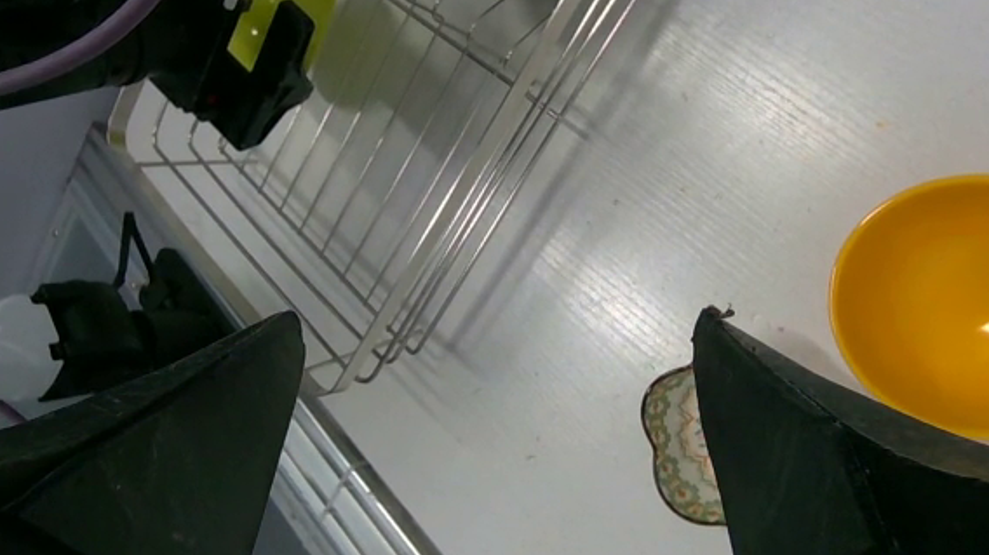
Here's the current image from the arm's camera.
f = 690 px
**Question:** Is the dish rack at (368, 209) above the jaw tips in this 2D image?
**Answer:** Yes.

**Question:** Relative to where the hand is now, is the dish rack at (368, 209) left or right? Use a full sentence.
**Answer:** In this image, the dish rack at (368, 209) sits on the gripper's left.

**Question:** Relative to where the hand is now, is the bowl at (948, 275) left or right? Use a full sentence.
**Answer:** In this image, the bowl at (948, 275) sits on the gripper's right.

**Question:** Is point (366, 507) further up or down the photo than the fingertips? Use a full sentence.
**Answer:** In the photo, point (366, 507) appears further down.

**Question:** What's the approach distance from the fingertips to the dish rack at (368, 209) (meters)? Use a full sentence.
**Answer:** Along the gripper's pointing direction, the dish rack at (368, 209) lies ahead of the fingertips by 0.283 m.

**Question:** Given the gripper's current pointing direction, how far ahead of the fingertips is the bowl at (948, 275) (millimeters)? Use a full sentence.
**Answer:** The axial distance from the jaws to the bowl at (948, 275) is 114 mm.

